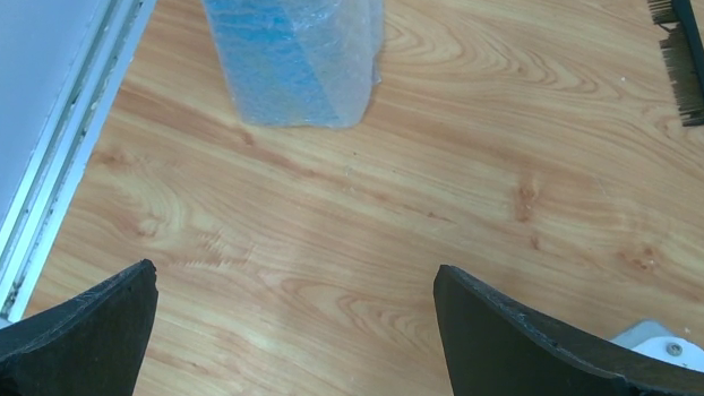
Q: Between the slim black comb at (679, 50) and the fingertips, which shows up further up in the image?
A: The slim black comb at (679, 50) is further up in the image.
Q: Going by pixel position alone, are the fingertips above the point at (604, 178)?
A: No.
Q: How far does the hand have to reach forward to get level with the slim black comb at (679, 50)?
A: 24.0 cm more.
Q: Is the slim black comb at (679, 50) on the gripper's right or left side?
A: Hmm, right.
